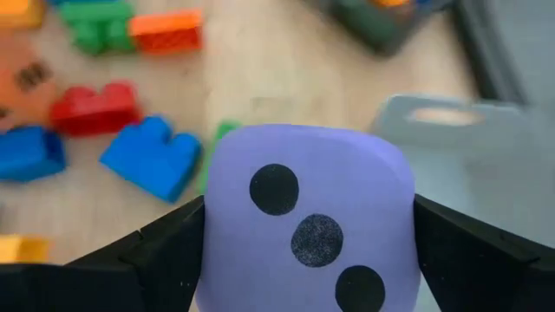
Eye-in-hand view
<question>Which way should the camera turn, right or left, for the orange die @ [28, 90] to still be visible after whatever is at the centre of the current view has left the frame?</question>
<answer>Left.</answer>
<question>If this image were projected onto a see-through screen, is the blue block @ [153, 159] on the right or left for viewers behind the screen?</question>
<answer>Right.</answer>
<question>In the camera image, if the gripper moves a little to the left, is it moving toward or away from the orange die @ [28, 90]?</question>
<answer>Toward.</answer>
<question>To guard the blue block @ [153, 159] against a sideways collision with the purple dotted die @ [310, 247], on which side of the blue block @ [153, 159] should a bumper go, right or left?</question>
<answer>Right.</answer>
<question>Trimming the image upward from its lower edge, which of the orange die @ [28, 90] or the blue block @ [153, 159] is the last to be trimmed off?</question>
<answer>The orange die.</answer>
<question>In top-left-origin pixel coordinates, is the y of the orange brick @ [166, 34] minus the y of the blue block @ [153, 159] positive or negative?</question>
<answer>Negative.</answer>
